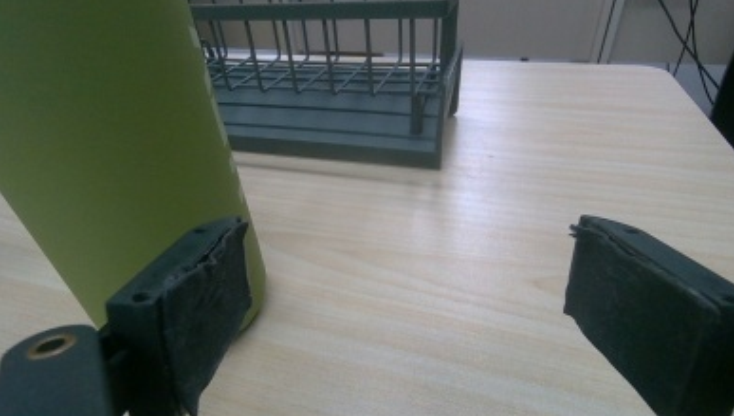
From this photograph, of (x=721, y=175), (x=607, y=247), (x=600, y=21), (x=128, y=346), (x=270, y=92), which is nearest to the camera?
(x=128, y=346)

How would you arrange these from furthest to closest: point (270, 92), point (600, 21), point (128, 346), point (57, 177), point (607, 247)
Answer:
point (600, 21) → point (270, 92) → point (57, 177) → point (607, 247) → point (128, 346)

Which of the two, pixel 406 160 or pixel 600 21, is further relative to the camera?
pixel 600 21

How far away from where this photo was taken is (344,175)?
0.917 feet

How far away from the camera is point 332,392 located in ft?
0.505

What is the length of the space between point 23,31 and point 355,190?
18.6 cm

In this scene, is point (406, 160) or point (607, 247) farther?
point (406, 160)

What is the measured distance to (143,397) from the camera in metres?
0.065

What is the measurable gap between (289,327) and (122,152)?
0.098 m

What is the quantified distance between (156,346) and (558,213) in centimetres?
22.3

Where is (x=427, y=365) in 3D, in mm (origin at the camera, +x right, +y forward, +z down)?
(24, 161, 62)

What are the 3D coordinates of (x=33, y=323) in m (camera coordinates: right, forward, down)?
(-0.153, 0.188, 0.053)

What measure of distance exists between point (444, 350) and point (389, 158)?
15.1 cm

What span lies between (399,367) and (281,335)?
0.052 m

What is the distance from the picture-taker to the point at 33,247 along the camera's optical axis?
234 mm

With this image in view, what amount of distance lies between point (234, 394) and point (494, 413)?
0.096m

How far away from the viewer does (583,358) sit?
0.525 ft

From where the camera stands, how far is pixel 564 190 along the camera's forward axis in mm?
252

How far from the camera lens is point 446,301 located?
0.613 feet

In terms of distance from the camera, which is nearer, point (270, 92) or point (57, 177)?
point (57, 177)

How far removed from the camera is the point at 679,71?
1.334m

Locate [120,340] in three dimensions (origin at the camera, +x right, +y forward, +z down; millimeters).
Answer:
(-37, 62, 20)

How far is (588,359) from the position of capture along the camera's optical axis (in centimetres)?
15.9
